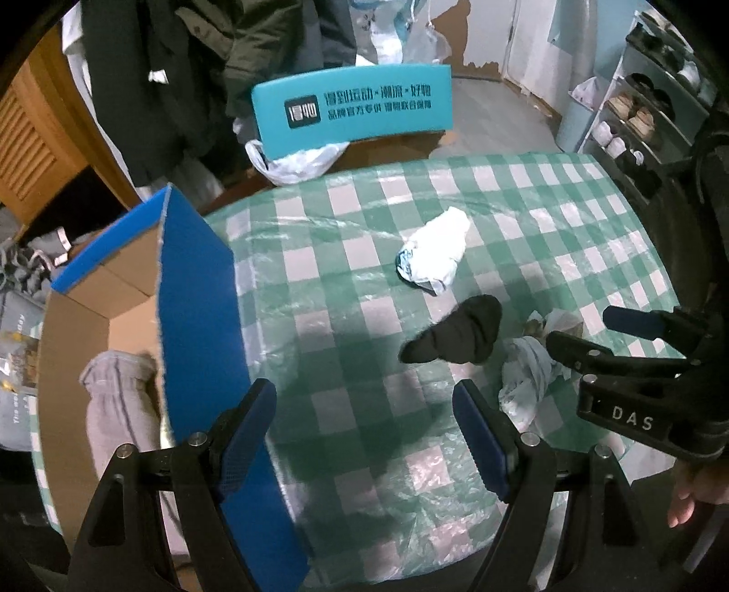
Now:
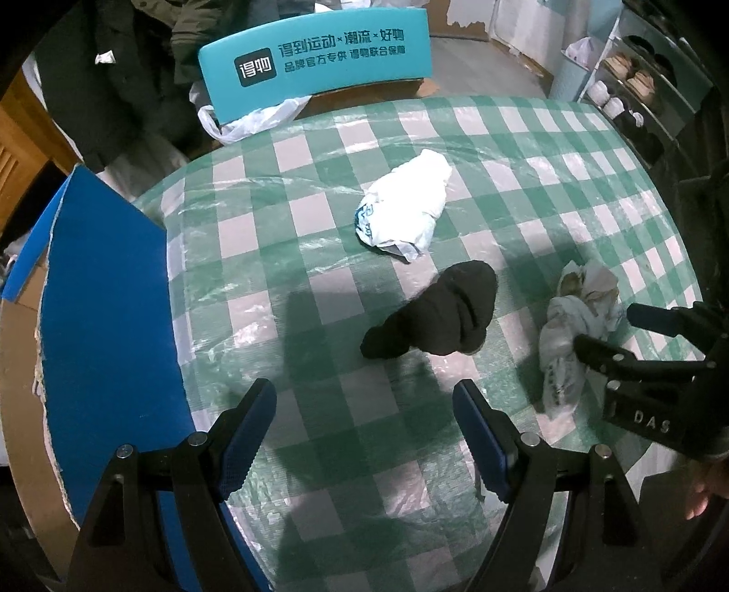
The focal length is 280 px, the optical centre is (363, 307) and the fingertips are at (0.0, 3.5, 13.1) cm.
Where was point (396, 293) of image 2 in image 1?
[425, 318]
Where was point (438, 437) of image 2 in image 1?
[456, 427]
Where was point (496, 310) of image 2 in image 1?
[500, 332]
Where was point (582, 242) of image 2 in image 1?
[572, 279]
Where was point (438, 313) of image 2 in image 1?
[458, 332]
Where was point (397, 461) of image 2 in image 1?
[424, 445]
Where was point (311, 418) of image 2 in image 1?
[359, 410]
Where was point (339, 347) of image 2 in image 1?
[382, 356]
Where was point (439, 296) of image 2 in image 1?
[459, 320]
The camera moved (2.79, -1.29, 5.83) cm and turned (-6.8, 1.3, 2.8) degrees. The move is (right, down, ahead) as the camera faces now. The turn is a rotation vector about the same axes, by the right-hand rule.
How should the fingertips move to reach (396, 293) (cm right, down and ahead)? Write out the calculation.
Match in image 1: (425, 318)
Lens distortion: too large to triangulate
Estimated depth ≈ 19.1 cm
Right of the camera = (x - centre x) × depth / focal length = (396 - 363) × 19.1 / 280 = 2.3 cm
Down from the camera = (y - centre y) × depth / focal length = (293 - 307) × 19.1 / 280 = -1.0 cm
From the fingertips = (right, down, depth) - fingertips = (2.3, -1.0, 19.1) - (0.0, 3.5, 13.1) = (2.3, -4.5, 6.0) cm
Would the fingertips close on that exact spot? no
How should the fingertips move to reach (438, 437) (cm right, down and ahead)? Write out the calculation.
Match in image 1: (456, 427)
Lens distortion: large, but it mostly cancels out here
Without the rotation = (456, 427) rotated by (6.8, -1.3, -2.8) degrees = (450, 384)
Shift in y = 384 - 437 = -53 px
Pixels from centre = 384 - 307 = 77 px
Depth = (focal length × move down - pixels from centre × move ahead) / shift = (280 × (-1.29) - 77 × 5.83) / (-53) = (-361.2 - 448.91) / (-53) = -810.11 / (-53) = 15.3 cm
Right of the camera ≈ 4.6 cm
Down from the camera ≈ 7.9 cm
From the fingertips = (right, down, depth) - fingertips = (4.6, 7.9, 15.3) - (0.0, 3.5, 13.1) = (4.6, 4.4, 2.2) cm
Would the fingertips close on that exact spot? no
